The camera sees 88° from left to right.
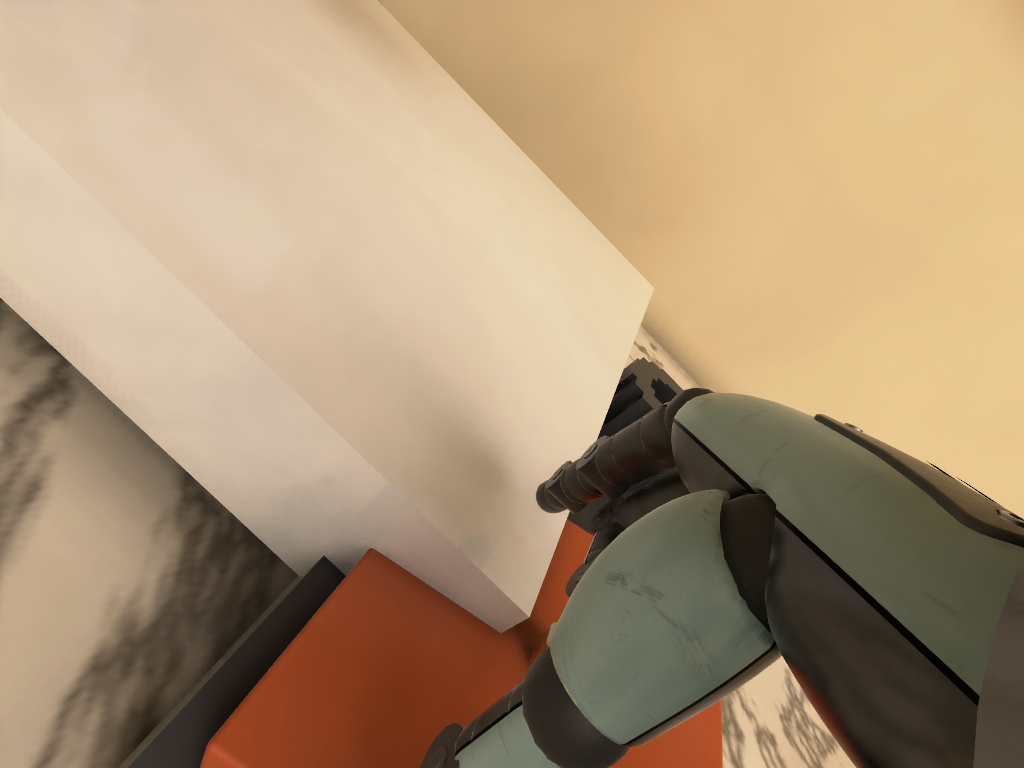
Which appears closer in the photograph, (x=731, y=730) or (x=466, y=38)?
(x=731, y=730)

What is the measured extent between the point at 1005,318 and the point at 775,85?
38.6 centimetres

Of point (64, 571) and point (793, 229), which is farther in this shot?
point (793, 229)

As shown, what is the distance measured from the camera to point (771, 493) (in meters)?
0.073

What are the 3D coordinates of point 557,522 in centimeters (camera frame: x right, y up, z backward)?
(1.8, -5.5, -21.1)

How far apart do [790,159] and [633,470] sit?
2.139 feet

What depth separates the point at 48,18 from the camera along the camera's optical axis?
195 mm

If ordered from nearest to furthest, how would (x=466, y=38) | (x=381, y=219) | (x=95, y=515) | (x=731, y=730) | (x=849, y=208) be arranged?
(x=95, y=515), (x=381, y=219), (x=731, y=730), (x=849, y=208), (x=466, y=38)

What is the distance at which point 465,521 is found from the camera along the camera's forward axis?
17.9cm

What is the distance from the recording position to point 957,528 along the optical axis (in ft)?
0.180

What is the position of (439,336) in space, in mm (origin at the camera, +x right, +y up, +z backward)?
(-32, 21, -236)

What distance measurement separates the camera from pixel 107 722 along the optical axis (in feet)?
0.551

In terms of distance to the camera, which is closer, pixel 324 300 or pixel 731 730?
pixel 324 300

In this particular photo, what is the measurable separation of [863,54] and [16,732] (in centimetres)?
81.3

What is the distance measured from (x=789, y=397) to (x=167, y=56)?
0.764 meters

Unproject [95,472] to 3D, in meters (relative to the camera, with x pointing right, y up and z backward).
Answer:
(-0.162, -0.034, -0.208)

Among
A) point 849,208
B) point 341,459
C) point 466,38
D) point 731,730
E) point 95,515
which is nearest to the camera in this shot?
point 341,459

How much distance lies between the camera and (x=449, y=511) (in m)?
0.177

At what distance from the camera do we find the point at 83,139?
0.172 meters

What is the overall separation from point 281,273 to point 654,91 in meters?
0.615

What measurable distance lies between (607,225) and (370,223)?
0.537 meters

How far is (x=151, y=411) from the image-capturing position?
0.193m

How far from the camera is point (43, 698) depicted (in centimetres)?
16.2
